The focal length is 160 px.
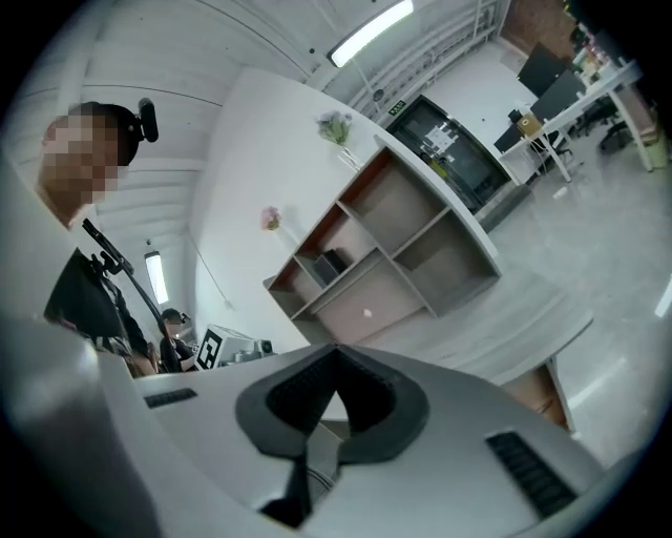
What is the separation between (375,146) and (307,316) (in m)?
0.859

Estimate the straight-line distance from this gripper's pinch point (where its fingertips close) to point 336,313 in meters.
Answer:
0.712

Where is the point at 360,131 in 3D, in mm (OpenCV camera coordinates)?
(99, -527, 512)

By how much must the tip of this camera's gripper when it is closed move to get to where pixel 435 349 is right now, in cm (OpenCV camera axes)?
(27.3, 17.1, 24.7)

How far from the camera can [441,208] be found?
0.465 meters

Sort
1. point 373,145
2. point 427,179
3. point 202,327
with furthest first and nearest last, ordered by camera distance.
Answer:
1. point 202,327
2. point 373,145
3. point 427,179

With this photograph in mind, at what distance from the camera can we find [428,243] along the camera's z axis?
0.524m

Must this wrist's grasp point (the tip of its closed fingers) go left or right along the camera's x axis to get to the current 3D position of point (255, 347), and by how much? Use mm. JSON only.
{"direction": "left", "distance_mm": 100}

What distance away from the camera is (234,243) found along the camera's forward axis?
113.3cm

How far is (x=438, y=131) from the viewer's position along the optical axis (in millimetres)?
2215

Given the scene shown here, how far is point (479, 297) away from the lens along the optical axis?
36.2 centimetres

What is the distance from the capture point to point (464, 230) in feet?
1.348

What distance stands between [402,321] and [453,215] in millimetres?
452

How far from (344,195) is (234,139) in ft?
3.566

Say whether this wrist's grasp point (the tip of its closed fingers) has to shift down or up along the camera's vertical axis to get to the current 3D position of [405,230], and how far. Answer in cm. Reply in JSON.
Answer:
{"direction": "up", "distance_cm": 18.0}

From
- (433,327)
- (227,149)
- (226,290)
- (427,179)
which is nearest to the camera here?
(427,179)

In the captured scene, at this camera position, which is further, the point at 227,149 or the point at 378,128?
the point at 227,149

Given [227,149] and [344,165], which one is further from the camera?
[227,149]

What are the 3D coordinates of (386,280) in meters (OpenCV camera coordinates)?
(0.211, 0.060, 0.631)

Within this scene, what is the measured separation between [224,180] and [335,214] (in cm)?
108.6

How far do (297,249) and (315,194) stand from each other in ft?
0.909

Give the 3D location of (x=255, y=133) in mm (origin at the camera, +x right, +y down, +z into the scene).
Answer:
(-500, -822, 758)

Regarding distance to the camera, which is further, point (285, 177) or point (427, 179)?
point (285, 177)

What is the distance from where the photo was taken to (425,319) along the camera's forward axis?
0.506 metres

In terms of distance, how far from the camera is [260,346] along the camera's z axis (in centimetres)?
18.8

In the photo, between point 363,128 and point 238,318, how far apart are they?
1.866 meters

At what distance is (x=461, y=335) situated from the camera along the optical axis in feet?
1.034
